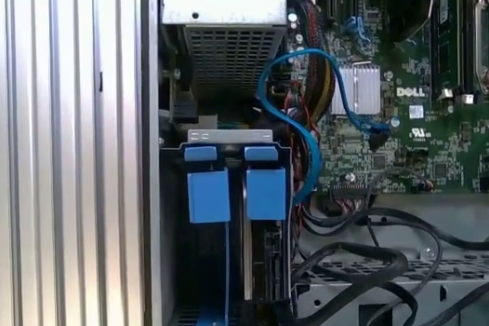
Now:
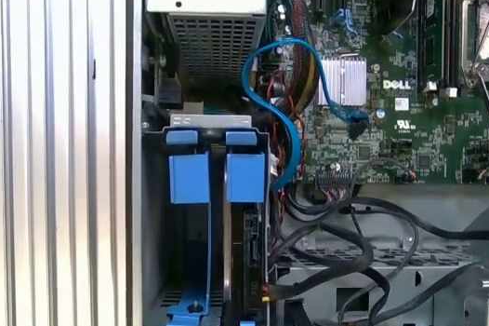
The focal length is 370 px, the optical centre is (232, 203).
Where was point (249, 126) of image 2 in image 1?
[270, 140]
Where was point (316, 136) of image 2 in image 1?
[329, 146]
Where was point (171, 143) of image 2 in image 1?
[189, 160]
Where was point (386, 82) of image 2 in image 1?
[399, 90]
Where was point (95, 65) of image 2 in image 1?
[102, 78]
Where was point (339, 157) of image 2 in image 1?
[354, 167]
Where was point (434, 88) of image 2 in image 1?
[450, 95]
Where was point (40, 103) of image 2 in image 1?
[46, 118]
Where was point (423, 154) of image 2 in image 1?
[439, 162]
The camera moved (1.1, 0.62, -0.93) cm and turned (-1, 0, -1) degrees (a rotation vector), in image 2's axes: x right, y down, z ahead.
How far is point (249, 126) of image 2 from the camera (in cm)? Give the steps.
In image 1: (270, 140)
Lens distortion: small
With the camera's turn undone = (270, 140) rotated by (1, 0, 1) degrees = (271, 134)
Shift in x = 271 - 249 = 22 px
Pixels from centre = 271 - 232 = 39 px
Depth = (focal length * move right - pixels from centre * move ahead) / shift = (370 * 1.1 - 39 * (-0.93)) / 22 = (407 - (-36.27)) / 22 = 443.27 / 22 = 20.1 cm
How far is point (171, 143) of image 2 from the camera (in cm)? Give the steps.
In image 1: (189, 160)
Lens distortion: small
With the camera's turn undone = (189, 160) rotated by (1, 0, 1) degrees = (190, 153)
Shift in x = 190 - 171 = 19 px
Pixels from centre = 190 - 232 = -42 px
Depth = (focal length * move right - pixels from centre * move ahead) / shift = (370 * 1.1 - (-42) * (-0.93)) / 19 = (407 - 39.06) / 19 = 367.94 / 19 = 19.4 cm
